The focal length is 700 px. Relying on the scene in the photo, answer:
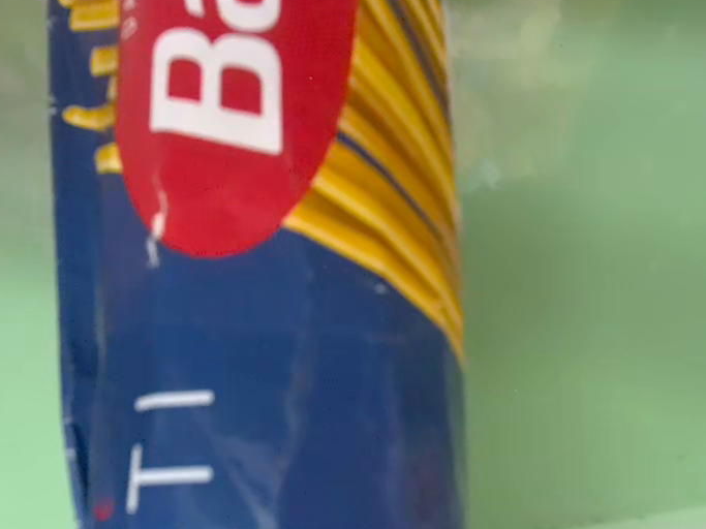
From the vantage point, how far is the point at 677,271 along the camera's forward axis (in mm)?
154

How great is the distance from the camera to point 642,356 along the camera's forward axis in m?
0.141

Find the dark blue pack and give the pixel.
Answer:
(266, 292)

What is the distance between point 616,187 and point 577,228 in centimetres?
1.6

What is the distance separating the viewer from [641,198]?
0.165 m

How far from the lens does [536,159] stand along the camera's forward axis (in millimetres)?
171

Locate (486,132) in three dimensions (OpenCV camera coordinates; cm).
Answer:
(3.1, -3.0, 17.6)

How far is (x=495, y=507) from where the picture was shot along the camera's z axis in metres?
0.122

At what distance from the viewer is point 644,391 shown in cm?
13.7

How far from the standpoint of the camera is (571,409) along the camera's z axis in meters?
0.134

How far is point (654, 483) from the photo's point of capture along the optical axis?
0.416 feet

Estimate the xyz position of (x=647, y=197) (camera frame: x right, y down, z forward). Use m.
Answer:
(0.064, -0.013, 0.165)
